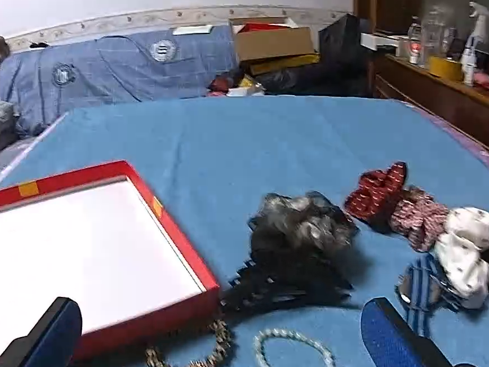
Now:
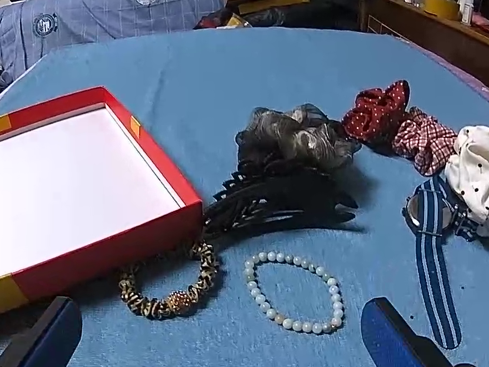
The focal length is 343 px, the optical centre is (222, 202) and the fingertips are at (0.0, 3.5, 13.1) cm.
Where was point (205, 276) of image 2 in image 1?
[220, 349]
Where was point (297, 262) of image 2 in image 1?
[299, 337]
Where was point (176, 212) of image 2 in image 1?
[197, 295]
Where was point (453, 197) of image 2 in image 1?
[442, 273]
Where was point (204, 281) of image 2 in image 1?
[219, 354]
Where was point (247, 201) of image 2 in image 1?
[257, 284]
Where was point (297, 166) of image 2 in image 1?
[301, 254]
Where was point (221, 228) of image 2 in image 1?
[234, 308]
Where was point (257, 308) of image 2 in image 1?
out of view
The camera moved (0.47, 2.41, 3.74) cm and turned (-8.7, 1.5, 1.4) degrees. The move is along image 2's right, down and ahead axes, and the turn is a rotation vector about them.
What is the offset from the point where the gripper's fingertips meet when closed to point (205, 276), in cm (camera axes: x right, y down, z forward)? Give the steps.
Match in image 1: (220, 349)
Lens distortion: too large to triangulate
Depth by eye ≈ 19.9 cm
Right of the camera = (x - centre x) × depth / focal length = (205 - 222) × 19.9 / 343 = -1.0 cm
Down from the camera = (y - centre y) × depth / focal length = (276 - 202) × 19.9 / 343 = 4.3 cm
From the fingertips = (right, down, depth) - fingertips = (-1.0, 4.3, 19.9) - (0.0, 3.5, 13.1) = (-1.0, 0.8, 6.8) cm
Between the fingers? no
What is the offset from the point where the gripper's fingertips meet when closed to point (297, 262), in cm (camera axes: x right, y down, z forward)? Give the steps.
Match in image 1: (299, 337)
Lens distortion: too large to triangulate
Depth by eye ≈ 21.5 cm
Right of the camera ≈ 4.8 cm
Down from the camera ≈ 3.9 cm
From the fingertips = (right, down, depth) - fingertips = (4.8, 3.9, 21.5) - (0.0, 3.5, 13.1) = (4.8, 0.4, 8.4) cm
Between the fingers? no
